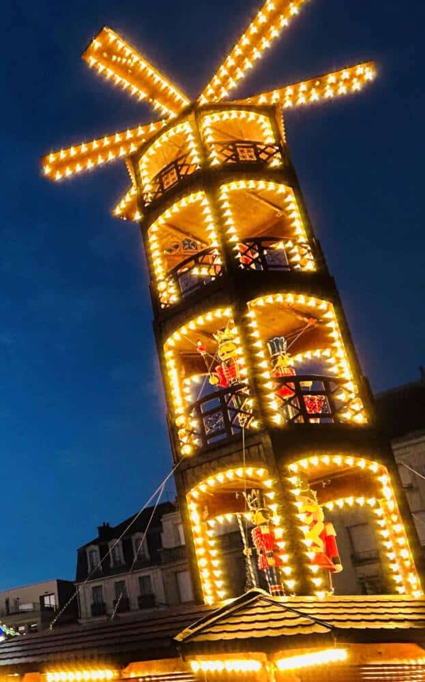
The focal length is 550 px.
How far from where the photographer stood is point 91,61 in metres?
17.0

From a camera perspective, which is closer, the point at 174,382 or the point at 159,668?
the point at 159,668

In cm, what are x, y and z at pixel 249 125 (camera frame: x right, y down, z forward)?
(112, -652, 1653)

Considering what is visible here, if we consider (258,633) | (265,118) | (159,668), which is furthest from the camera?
(265,118)

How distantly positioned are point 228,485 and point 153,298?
17.4 feet

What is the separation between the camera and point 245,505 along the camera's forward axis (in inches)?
552

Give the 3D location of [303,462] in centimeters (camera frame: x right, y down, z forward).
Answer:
(189, 251, 1128)

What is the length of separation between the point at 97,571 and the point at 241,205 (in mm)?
31145

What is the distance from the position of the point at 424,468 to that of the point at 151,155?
18.0 meters

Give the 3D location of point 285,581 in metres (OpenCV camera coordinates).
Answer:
(1.38, 4.55, 10.31)

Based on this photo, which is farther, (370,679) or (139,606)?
(139,606)

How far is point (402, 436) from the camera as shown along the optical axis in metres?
25.6

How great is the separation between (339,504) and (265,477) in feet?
10.8

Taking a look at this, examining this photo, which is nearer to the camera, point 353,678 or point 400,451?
point 353,678

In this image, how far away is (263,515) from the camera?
12.2m

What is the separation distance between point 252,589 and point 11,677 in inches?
202

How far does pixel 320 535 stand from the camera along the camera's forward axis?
10852 mm

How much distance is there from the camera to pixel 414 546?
1095 centimetres

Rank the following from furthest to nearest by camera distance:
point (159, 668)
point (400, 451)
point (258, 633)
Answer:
point (400, 451) > point (159, 668) > point (258, 633)

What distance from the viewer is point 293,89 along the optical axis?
1709cm

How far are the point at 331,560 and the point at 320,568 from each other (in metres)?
0.29

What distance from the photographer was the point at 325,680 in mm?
7059

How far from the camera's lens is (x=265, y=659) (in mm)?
6395
